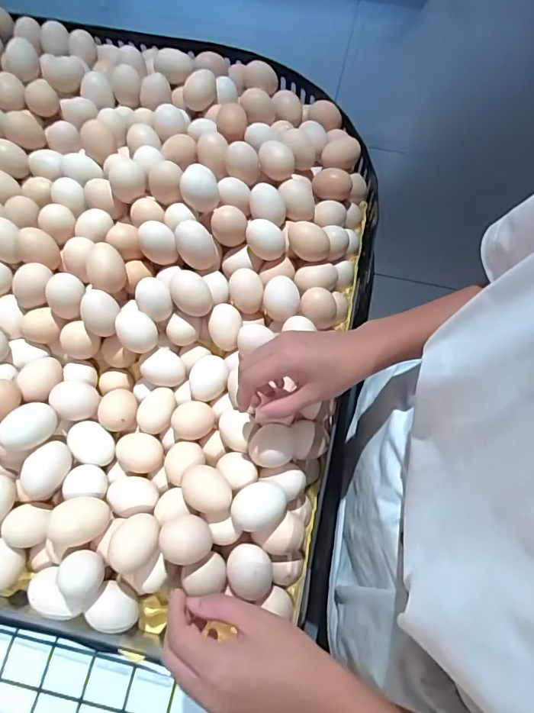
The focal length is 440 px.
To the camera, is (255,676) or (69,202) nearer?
(255,676)

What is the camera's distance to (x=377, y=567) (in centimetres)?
38.5

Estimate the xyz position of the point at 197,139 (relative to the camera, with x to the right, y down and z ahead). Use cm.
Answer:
(-9.0, -28.2, 57.5)

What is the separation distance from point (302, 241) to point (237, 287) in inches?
3.68

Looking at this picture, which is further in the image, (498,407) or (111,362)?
(111,362)

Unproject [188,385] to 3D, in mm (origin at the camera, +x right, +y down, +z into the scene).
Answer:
(-94, 34, 526)

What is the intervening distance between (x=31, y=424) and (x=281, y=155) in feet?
1.368

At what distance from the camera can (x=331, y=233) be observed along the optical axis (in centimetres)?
55.3

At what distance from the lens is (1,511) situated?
1.462 ft

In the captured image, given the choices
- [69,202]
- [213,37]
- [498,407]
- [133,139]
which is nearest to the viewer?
[498,407]

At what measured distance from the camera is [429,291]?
1629 mm

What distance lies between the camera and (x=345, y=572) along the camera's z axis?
457mm

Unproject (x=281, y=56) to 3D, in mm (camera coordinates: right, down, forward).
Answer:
(78, -1566, 2318)

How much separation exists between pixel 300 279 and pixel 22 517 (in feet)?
1.287

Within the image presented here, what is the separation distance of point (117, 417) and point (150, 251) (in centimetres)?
19.4

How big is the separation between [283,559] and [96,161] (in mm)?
529

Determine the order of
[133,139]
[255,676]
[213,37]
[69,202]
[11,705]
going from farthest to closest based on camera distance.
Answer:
[213,37]
[133,139]
[69,202]
[11,705]
[255,676]

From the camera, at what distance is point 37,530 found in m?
0.437

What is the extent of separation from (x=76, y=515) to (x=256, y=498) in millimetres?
171

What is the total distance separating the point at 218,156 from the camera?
1.823 ft

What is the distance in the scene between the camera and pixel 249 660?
0.981 ft

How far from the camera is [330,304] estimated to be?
0.517 meters
